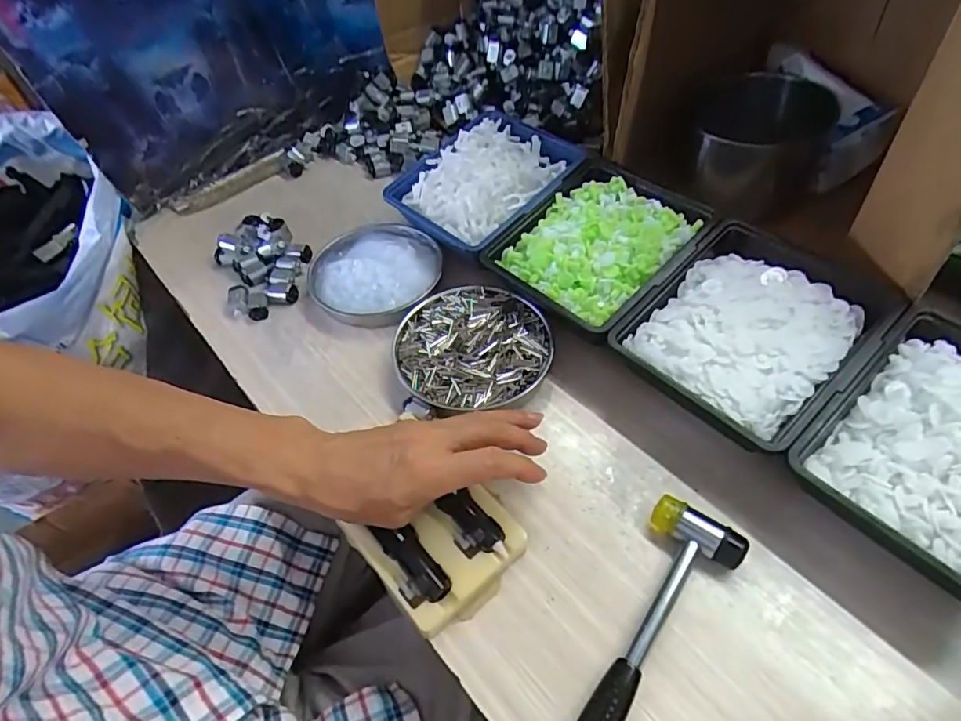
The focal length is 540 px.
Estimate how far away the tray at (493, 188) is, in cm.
56.0
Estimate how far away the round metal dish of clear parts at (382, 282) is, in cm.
55.1
